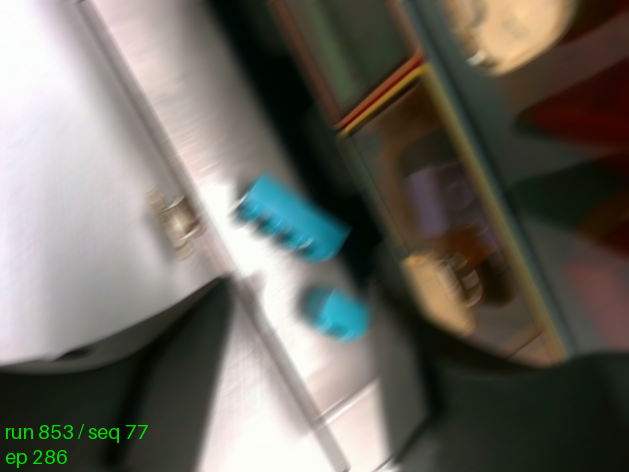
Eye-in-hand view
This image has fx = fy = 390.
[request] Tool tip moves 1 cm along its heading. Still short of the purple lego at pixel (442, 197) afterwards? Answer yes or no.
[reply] yes
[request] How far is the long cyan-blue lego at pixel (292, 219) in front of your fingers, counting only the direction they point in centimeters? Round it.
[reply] approximately 7 cm
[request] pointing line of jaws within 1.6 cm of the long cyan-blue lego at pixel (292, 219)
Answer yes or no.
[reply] no
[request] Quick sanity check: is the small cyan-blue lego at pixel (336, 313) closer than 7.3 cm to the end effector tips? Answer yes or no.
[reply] no
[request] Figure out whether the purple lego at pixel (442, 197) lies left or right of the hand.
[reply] right
